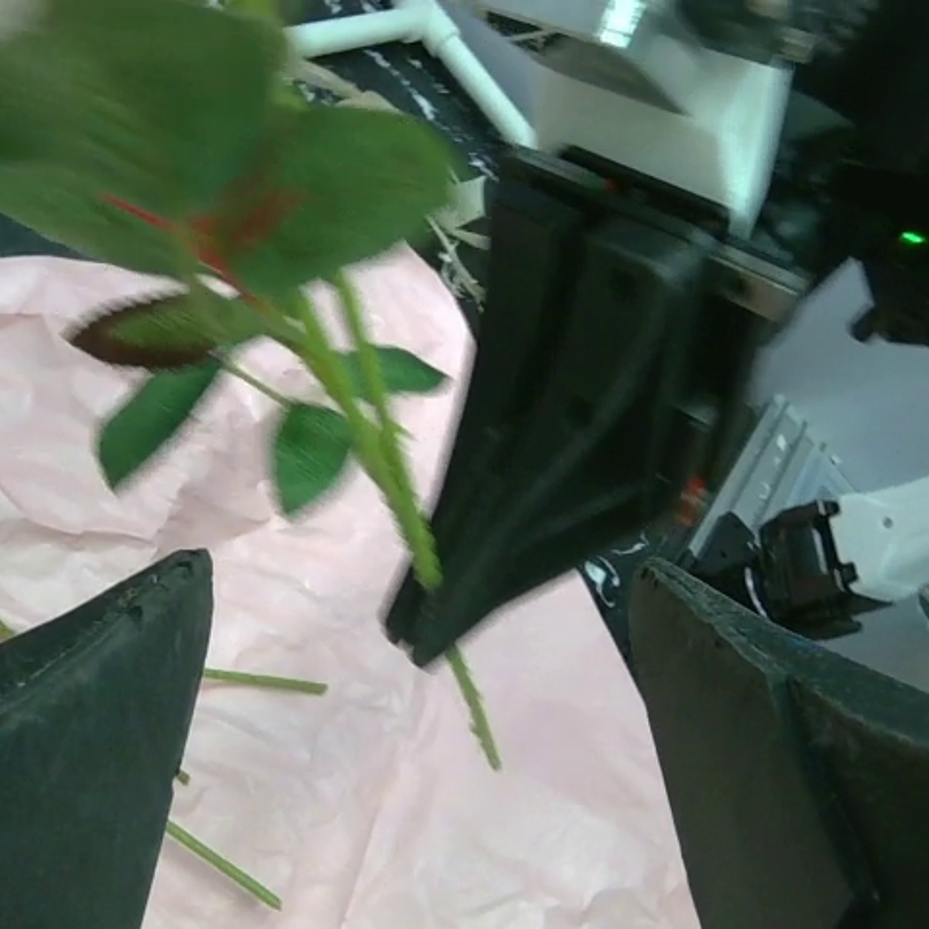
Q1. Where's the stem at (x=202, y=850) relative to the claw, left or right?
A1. left

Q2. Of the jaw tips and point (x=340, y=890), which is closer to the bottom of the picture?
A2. point (x=340, y=890)

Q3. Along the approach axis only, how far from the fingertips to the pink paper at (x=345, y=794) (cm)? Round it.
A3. 8 centimeters

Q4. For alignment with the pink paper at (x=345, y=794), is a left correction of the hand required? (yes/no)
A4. yes

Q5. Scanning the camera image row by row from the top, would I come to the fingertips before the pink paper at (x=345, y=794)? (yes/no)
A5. yes

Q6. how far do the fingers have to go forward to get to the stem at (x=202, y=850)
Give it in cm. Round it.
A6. 3 centimeters

